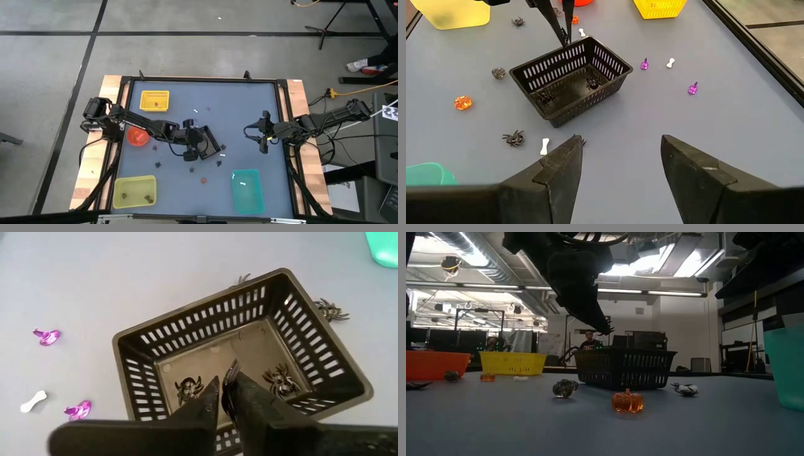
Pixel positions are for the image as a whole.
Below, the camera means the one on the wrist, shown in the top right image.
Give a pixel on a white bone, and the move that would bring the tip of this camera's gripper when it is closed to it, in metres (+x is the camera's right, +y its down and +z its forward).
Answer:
(544, 146), offset (-0.093, 0.031, 0.175)

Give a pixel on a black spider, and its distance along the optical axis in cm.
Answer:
(513, 137), 29.2 cm

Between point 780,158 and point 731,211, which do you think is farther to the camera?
point 780,158

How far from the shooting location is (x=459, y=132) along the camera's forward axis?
0.296 meters

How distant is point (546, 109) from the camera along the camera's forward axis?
1.064 ft

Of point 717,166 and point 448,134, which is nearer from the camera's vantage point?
point 717,166

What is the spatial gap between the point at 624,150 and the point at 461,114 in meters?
0.257

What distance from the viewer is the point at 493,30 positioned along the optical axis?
44.7cm

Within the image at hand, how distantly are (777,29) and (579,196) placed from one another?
2.691m

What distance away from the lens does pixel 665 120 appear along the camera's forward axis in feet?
1.060

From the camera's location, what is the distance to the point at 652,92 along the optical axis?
1.173 ft

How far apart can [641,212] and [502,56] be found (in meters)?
0.369

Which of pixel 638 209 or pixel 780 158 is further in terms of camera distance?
pixel 780 158

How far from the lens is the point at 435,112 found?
12.35 inches

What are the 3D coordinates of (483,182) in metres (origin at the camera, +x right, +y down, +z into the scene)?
(-0.151, 0.090, 0.256)

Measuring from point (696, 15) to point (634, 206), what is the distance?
495 mm

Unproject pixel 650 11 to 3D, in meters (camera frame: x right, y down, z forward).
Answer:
(0.110, -0.235, 0.474)

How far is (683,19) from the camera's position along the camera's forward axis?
1.658 ft

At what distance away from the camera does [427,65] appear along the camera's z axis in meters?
0.375
